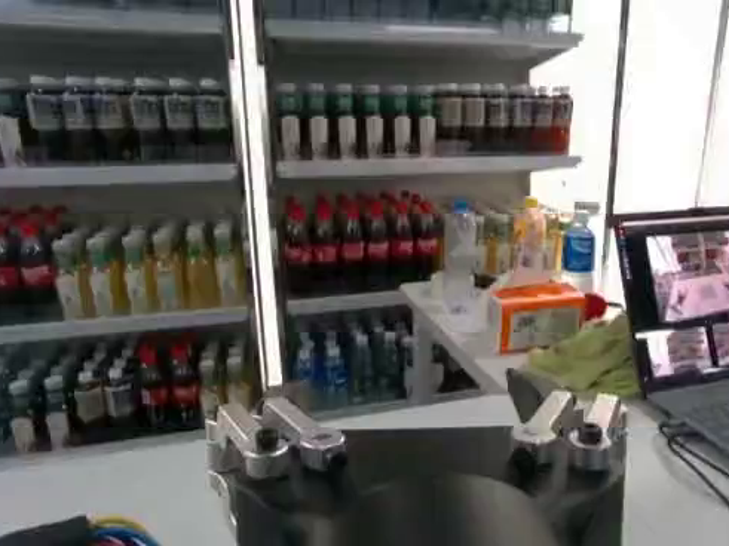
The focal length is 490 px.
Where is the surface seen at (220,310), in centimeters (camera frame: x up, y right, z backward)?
(-9.6, -36.1, -126.8)

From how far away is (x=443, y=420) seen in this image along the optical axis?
0.592 m

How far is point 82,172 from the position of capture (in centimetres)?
116.5

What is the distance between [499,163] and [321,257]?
56.3cm

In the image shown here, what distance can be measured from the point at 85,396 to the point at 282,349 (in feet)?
1.640

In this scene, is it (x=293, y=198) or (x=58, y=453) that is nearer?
(x=58, y=453)

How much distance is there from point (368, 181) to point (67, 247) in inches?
33.42

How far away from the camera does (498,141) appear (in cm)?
137.5

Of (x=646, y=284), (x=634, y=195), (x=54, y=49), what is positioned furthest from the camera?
(x=634, y=195)

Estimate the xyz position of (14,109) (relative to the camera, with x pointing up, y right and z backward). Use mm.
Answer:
(366, -782, -1158)

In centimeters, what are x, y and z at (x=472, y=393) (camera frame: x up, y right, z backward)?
(-35.7, 32.2, -142.5)

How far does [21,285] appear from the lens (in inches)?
47.30

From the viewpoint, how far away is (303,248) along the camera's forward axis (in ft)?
4.260

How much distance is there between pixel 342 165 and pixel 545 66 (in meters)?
0.946

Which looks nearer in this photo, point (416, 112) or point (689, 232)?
point (689, 232)

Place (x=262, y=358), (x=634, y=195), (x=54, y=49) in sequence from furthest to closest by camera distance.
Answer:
(x=634, y=195), (x=54, y=49), (x=262, y=358)

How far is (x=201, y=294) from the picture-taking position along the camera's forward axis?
4.203 ft

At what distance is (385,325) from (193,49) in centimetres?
95.3

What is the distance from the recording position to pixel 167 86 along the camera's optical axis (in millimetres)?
1220

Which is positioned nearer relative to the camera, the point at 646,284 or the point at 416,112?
the point at 646,284

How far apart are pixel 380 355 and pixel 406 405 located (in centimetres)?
16.3

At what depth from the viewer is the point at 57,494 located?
0.491 metres

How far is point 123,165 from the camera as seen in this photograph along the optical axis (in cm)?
118.0
